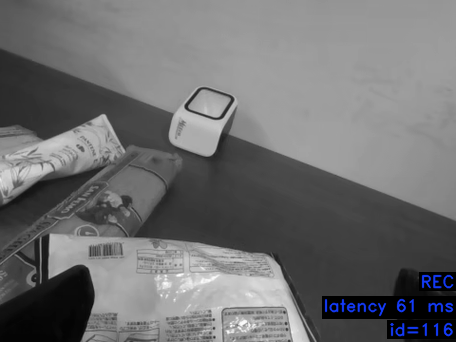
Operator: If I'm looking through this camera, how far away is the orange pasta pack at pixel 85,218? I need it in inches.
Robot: 11.7 inches
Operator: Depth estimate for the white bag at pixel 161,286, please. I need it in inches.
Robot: 9.9 inches
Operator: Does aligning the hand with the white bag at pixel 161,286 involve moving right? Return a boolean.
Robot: false
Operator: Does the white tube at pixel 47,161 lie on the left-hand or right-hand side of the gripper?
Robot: left
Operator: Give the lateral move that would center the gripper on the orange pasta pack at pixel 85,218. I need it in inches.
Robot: 6.0 inches to the left
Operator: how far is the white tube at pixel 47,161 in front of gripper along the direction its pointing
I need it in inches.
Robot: 9.7 inches
